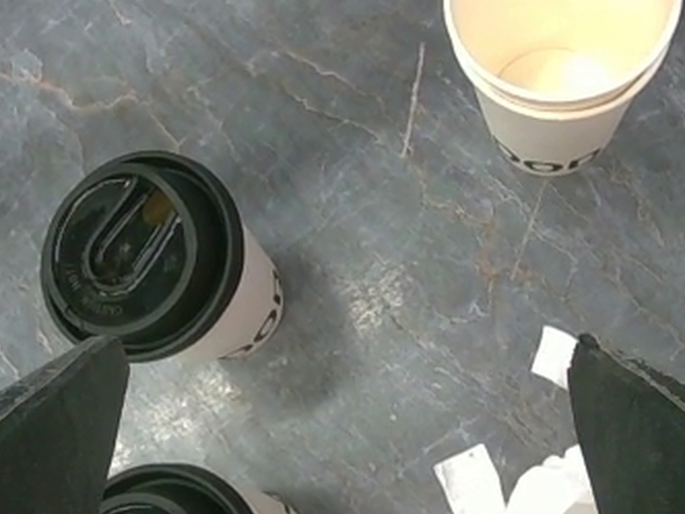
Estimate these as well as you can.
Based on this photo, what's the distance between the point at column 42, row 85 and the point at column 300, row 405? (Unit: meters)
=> Approximately 0.260 meters.
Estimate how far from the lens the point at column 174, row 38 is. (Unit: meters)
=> Approximately 0.491 meters.
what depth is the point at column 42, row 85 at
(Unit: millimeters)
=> Approximately 503 millimeters.
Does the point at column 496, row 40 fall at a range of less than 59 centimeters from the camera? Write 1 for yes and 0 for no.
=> 1
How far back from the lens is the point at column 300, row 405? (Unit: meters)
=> Approximately 0.420 meters.
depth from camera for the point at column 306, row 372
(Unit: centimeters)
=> Approximately 42.3 centimeters.
